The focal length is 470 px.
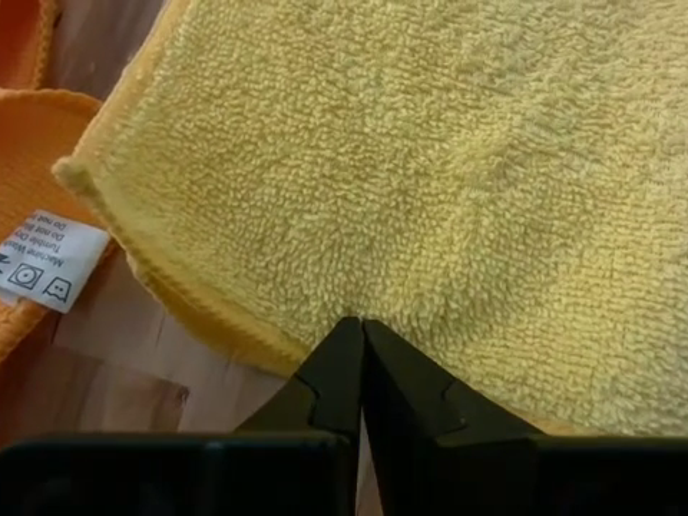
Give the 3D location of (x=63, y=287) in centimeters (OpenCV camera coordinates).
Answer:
(-6.3, 0.7, 10.1)

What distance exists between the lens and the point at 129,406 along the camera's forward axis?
0.108 m

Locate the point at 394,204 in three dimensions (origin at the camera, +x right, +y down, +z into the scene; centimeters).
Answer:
(1.2, -1.3, 11.3)

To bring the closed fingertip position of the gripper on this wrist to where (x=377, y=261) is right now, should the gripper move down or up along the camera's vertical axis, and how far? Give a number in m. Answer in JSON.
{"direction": "up", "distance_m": 0.019}

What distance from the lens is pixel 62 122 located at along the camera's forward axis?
0.104 metres

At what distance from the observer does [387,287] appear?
11.0cm

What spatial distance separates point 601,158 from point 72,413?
0.145 m

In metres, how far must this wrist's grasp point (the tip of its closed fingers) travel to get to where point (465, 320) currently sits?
0.023

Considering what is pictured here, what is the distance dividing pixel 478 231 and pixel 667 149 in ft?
0.190

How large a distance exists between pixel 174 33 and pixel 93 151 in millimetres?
35

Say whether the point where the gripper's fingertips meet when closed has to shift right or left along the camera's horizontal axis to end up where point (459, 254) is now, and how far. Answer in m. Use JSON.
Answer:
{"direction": "right", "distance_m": 0.022}

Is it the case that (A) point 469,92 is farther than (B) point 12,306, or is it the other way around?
(A) point 469,92

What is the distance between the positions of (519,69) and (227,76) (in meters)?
0.076

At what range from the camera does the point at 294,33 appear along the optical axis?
11.7 cm

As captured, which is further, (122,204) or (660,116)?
(660,116)

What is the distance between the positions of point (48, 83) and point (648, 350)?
6.55 inches

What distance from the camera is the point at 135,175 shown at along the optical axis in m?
0.104

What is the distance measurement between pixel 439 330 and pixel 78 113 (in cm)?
9.8

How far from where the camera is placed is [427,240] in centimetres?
11.3

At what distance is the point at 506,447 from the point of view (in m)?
0.041

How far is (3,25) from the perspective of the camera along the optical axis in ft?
0.361

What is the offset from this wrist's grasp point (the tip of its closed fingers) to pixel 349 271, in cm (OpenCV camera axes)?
(-0.5, -1.7, 0.0)

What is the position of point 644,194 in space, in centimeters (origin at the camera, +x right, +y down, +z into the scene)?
(7.7, -1.6, 12.2)

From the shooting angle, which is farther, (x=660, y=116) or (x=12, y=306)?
(x=660, y=116)

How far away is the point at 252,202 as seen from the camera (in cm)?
10.9
